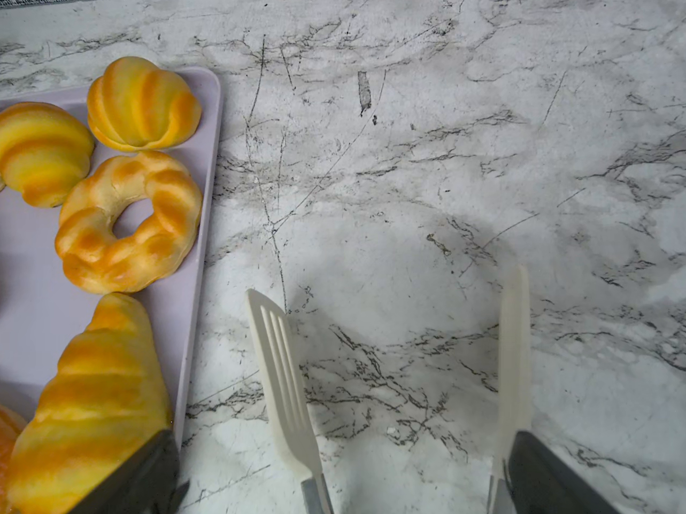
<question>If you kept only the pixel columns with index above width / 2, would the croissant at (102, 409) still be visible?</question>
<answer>No.</answer>
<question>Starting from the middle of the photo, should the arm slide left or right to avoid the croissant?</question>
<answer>Right.</answer>
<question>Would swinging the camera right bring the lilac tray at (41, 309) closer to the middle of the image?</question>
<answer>No.</answer>
